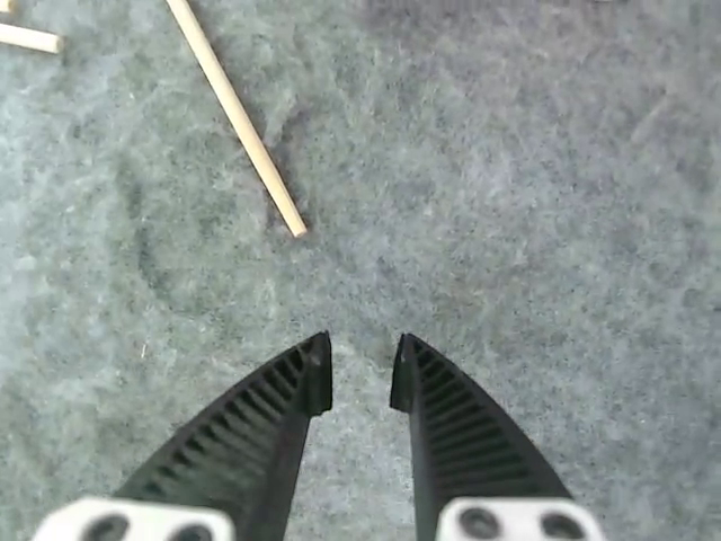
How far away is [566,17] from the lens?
6.57 inches

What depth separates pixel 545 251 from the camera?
0.17 meters

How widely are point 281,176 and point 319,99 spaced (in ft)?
0.10

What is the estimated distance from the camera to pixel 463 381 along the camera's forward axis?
11.4 centimetres

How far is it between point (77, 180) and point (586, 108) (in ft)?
0.57

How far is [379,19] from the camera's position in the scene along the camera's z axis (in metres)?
0.17

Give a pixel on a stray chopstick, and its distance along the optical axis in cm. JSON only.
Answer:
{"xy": [238, 113], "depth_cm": 17.3}

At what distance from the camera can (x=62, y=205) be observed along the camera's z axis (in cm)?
17.7

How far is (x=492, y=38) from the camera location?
0.553 ft

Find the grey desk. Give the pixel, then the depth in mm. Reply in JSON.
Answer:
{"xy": [541, 169], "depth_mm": 167}

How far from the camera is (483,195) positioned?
0.17m

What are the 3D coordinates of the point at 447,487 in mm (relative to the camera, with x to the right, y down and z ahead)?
(13, 35, 83)

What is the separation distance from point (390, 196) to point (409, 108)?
30 mm

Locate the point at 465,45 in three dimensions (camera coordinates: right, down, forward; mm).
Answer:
(31, -75, 169)

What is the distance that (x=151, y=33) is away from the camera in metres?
0.18

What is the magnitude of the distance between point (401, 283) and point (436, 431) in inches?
3.00
